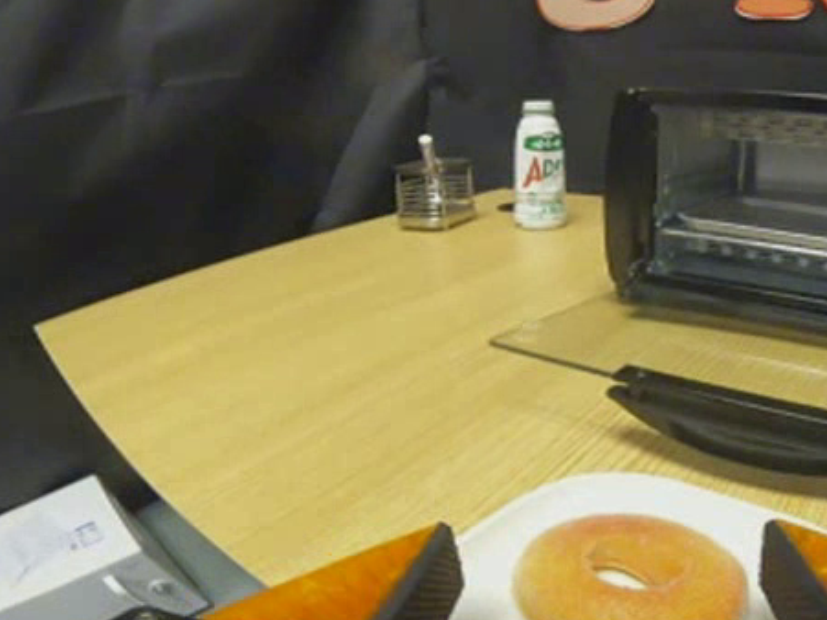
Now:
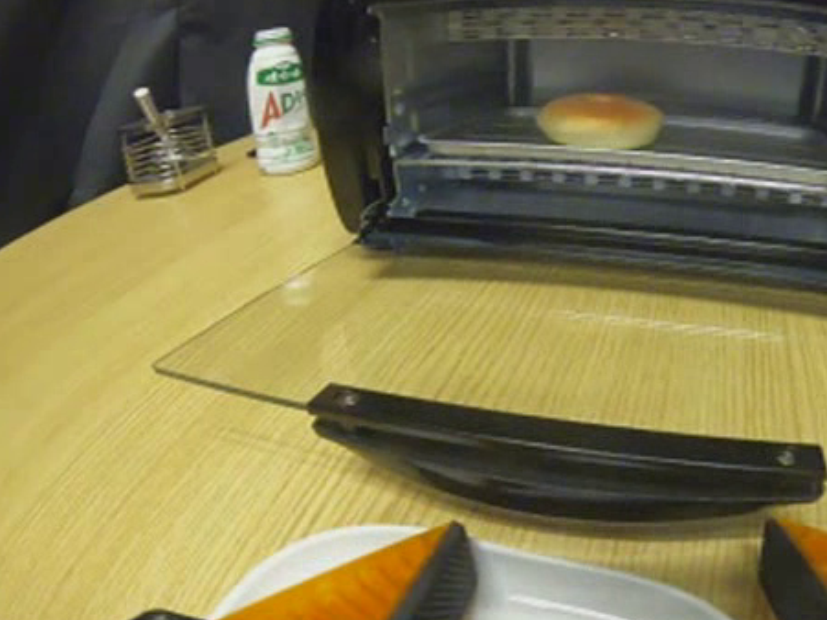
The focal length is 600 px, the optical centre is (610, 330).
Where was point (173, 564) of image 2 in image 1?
[450, 480]
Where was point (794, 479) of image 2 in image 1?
out of view
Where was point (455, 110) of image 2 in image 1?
[699, 195]
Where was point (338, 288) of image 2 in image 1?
[603, 319]
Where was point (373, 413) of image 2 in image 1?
[657, 383]
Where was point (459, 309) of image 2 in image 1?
[694, 346]
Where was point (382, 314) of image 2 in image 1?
[637, 340]
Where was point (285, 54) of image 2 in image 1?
[548, 124]
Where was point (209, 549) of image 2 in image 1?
[485, 472]
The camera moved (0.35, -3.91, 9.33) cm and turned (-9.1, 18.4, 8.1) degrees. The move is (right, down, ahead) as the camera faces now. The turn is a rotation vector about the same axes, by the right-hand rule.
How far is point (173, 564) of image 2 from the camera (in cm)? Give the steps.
Same point in image 1: (450, 480)
Lens distortion: too large to triangulate
Depth by eye ≈ 15.6 cm
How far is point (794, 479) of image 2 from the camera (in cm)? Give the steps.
Same point in image 1: out of view, so can't triangulate
Depth by eye ≈ 15.2 cm
